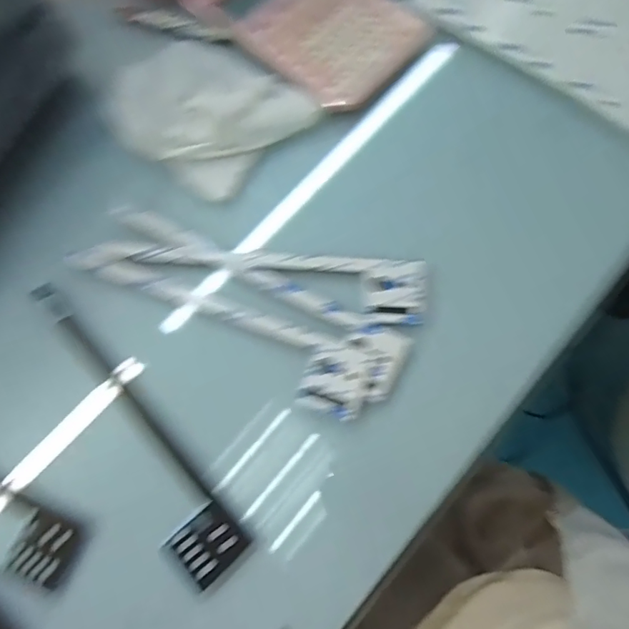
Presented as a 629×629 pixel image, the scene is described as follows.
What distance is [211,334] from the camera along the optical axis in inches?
13.02

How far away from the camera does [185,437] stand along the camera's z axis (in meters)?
0.309

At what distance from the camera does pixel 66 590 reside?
0.291 metres

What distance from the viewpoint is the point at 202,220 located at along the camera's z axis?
0.360 m

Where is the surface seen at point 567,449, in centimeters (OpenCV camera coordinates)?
(34.1, 18.2, 67.9)

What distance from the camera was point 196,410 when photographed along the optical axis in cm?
31.4

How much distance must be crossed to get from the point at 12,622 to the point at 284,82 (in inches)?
15.48

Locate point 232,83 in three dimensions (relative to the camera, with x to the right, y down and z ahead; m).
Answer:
(-0.062, -0.174, 0.381)

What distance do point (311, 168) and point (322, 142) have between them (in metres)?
0.022

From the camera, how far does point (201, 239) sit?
0.356 m

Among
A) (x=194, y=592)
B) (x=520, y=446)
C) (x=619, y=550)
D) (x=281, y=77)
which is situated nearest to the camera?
(x=194, y=592)

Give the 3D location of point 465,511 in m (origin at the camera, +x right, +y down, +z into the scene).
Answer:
(0.127, 0.165, 0.422)

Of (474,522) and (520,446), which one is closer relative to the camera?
(474,522)

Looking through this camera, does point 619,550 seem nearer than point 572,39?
Yes

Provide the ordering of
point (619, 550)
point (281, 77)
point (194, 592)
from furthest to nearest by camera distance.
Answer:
1. point (281, 77)
2. point (619, 550)
3. point (194, 592)

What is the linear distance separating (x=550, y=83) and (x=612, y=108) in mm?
48

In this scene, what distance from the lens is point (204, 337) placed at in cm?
33.0

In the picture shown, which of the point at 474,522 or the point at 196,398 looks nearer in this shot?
the point at 196,398

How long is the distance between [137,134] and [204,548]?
0.287 meters

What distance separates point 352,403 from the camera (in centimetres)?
31.0

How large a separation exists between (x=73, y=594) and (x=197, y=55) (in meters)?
0.378

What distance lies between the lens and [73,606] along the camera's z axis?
290mm
